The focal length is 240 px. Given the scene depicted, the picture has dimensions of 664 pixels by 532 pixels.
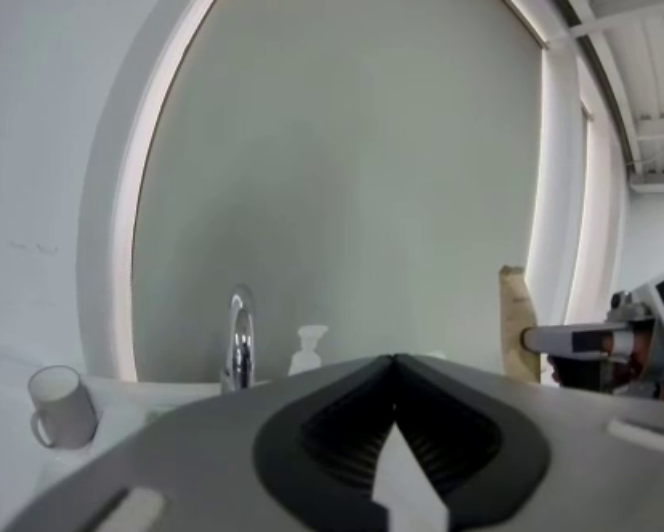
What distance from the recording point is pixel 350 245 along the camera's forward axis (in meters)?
0.606

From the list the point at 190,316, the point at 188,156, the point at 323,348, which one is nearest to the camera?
the point at 188,156

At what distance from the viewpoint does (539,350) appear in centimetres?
17.4

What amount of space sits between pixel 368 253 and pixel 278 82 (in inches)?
18.59

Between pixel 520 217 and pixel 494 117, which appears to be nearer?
pixel 494 117

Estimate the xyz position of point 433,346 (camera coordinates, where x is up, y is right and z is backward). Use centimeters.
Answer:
(-29.8, 35.2, -79.5)

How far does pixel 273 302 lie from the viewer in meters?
0.561

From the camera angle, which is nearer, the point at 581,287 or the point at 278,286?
the point at 278,286

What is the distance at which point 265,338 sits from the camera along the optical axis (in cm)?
56.8

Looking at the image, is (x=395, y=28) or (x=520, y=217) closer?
(x=395, y=28)

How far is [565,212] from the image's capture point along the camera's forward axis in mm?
849

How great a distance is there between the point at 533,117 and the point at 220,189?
4.835ft

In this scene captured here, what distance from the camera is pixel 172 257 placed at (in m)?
0.470

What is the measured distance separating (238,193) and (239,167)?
0.054 meters

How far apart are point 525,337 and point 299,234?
1.557ft

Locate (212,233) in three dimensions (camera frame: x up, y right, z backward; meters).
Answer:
(0.064, -0.248, -0.490)

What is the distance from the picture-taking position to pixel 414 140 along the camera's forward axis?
0.618 m

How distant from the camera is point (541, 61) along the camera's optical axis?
0.837 meters

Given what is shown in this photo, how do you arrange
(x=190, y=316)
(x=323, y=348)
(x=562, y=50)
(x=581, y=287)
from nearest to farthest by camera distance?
(x=190, y=316), (x=323, y=348), (x=562, y=50), (x=581, y=287)

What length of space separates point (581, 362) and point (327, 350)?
55.5cm

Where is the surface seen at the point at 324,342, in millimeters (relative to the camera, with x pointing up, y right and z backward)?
(-198, -22, -626)

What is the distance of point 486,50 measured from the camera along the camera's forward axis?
661mm

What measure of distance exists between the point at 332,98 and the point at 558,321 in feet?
4.953
